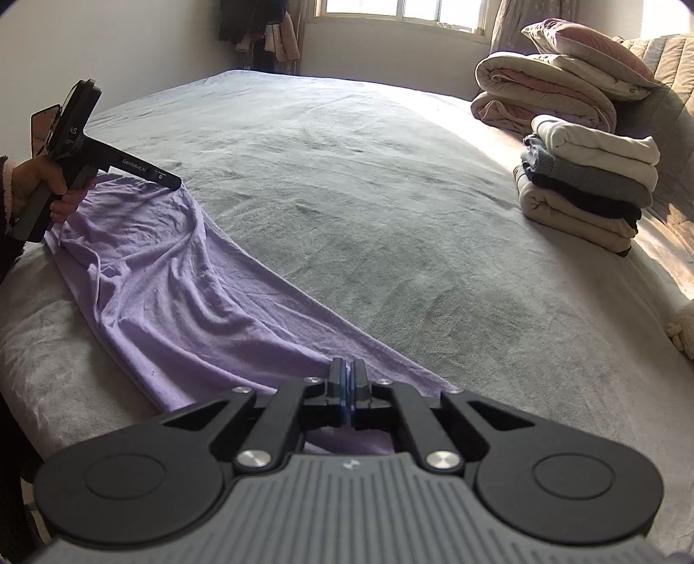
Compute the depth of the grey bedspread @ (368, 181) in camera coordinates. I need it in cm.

About 40.7 cm

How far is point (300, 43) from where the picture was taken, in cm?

About 215.0 cm

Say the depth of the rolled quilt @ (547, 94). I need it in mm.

About 742 mm

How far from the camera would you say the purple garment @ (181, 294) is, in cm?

About 22.5 cm

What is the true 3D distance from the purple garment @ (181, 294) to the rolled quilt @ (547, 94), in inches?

About 43.8 in

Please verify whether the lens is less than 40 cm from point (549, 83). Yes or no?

No

